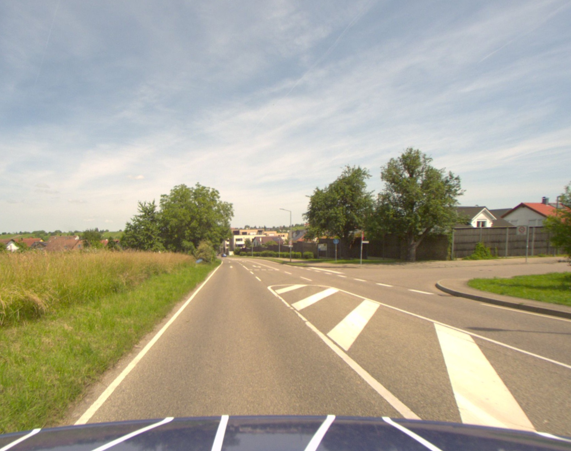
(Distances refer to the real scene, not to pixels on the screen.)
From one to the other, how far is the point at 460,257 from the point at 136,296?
33.9 metres

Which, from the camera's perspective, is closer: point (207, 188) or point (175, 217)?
point (175, 217)

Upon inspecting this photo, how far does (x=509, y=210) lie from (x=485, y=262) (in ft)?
106

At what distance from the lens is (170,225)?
4260 cm

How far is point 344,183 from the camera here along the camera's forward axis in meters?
45.0

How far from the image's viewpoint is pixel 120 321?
6098 mm

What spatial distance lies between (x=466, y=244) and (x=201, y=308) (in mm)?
33196

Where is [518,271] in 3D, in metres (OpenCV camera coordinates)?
(17.28, 3.71, 27.76)

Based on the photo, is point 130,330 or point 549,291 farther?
point 549,291

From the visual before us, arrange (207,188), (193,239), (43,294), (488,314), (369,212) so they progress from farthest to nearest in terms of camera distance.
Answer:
(207,188), (193,239), (369,212), (488,314), (43,294)

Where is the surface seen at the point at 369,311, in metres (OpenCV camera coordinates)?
(2.26, 2.45, 9.23)

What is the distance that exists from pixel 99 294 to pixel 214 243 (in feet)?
120

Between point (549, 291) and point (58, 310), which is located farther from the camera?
point (549, 291)

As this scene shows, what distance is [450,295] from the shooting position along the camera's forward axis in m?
13.2

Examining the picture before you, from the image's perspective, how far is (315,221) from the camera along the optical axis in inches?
1662

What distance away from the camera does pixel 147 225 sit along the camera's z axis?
41.8m

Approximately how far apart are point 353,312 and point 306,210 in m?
34.8

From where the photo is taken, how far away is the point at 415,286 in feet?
56.3

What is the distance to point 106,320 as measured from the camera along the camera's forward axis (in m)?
5.90

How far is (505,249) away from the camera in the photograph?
3689 cm

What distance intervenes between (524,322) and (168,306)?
9.18 metres

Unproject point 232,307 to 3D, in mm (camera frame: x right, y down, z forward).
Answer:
(-1695, 2527, 9353)

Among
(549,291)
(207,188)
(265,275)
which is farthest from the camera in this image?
(207,188)
